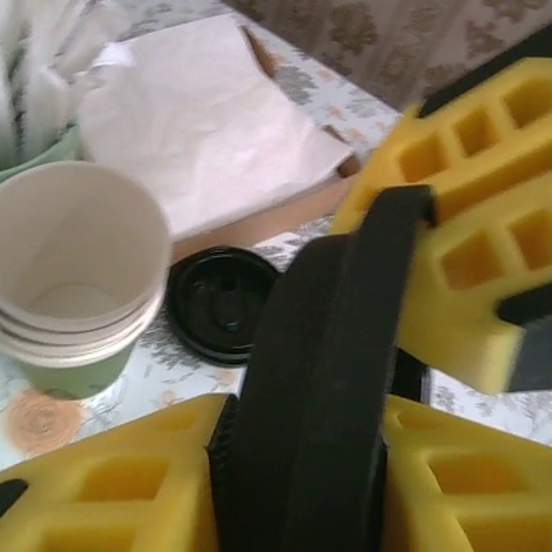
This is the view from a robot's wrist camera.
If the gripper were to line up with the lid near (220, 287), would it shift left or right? Left.
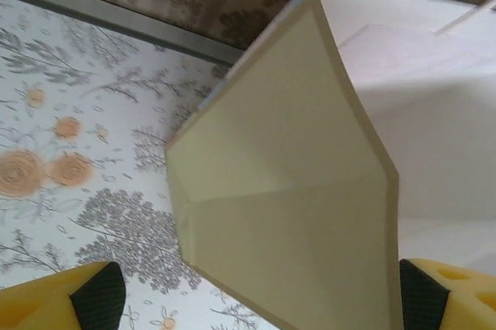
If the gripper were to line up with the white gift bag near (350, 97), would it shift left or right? Right.
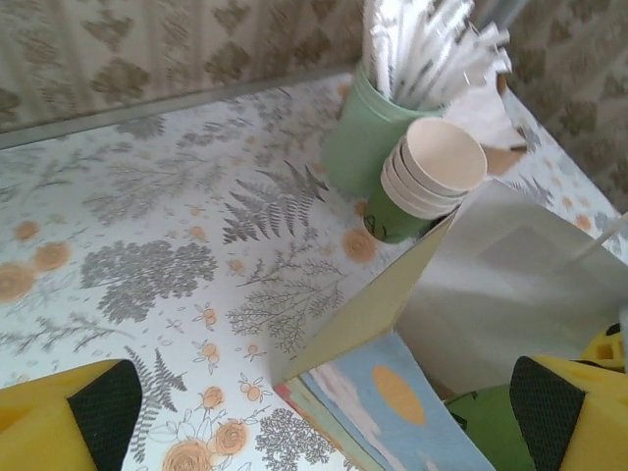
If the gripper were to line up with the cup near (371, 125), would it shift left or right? Right.
